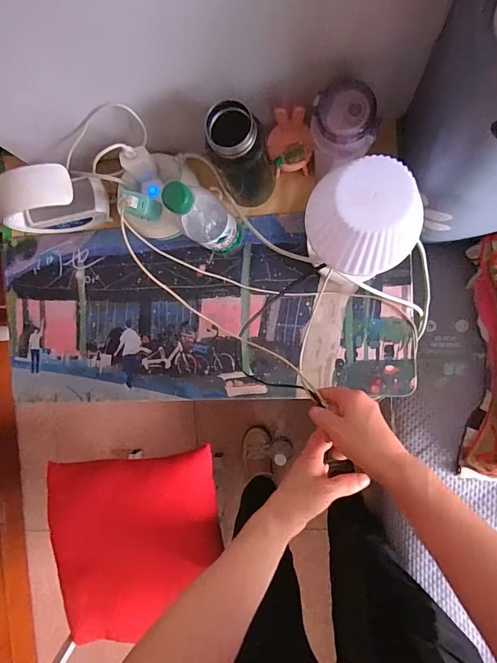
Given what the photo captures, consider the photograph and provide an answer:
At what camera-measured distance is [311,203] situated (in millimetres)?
464

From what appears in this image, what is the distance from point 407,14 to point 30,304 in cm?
71.9

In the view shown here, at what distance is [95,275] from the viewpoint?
0.678 metres

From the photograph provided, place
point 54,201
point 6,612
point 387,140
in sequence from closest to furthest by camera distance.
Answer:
1. point 54,201
2. point 387,140
3. point 6,612

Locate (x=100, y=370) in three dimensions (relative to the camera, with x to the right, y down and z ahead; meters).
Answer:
(-0.258, 0.068, 0.676)

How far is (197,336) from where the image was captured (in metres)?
0.651

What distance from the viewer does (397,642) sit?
0.424 metres

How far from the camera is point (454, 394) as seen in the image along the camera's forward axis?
70.1cm

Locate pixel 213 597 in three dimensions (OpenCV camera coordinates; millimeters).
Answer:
(-33, 249, 358)

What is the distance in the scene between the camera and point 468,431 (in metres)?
0.694

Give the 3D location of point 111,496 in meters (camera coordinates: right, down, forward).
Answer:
(-0.307, 0.369, 0.861)

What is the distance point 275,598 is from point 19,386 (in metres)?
0.735

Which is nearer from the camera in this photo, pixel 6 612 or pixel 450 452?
pixel 450 452

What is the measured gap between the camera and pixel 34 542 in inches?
55.57

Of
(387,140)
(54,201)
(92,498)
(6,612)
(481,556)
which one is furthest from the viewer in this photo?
(6,612)

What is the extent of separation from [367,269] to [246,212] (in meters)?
0.251

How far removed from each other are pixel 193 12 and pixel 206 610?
0.780m

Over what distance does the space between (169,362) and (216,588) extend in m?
0.367

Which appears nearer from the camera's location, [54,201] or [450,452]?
[54,201]

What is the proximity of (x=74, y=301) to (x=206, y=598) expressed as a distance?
0.522 m

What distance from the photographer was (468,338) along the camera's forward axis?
2.254ft

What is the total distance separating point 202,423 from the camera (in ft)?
4.178

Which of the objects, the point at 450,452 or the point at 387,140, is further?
the point at 450,452
